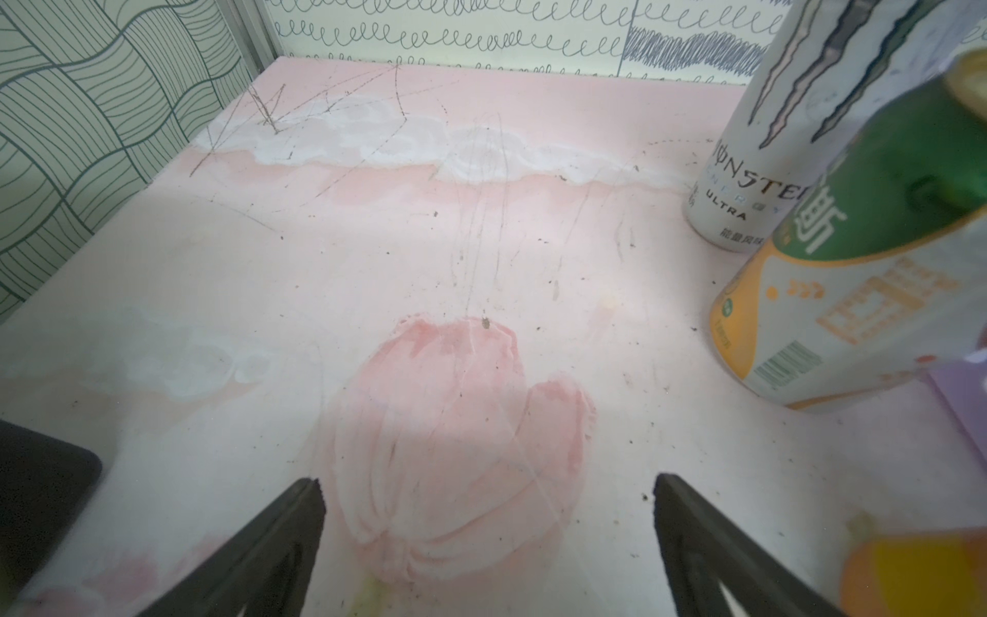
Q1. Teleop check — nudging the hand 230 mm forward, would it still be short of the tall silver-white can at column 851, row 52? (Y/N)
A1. N

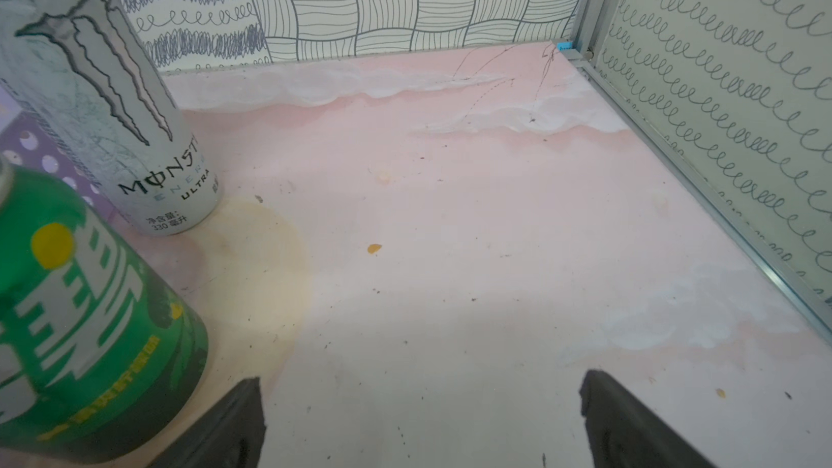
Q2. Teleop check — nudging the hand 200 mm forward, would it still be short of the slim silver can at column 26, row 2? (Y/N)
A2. N

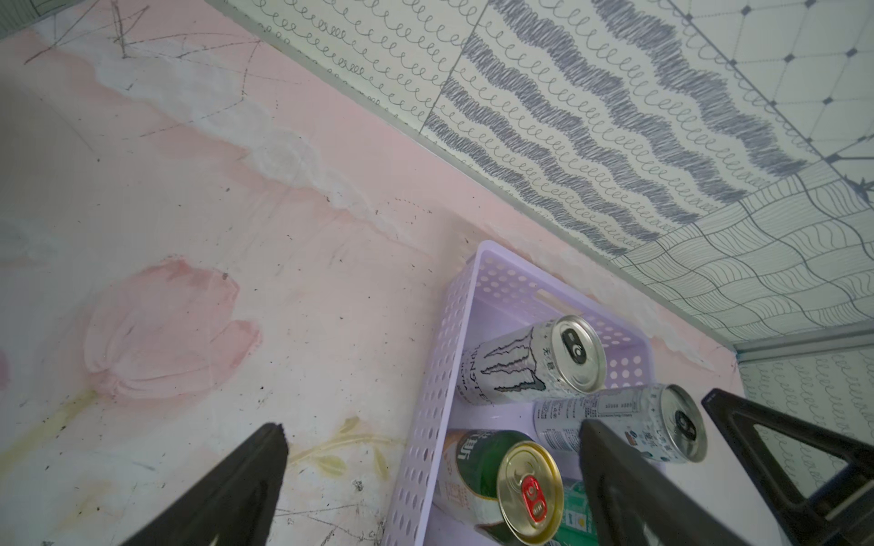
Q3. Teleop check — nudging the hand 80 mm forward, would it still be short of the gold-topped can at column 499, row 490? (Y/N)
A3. N

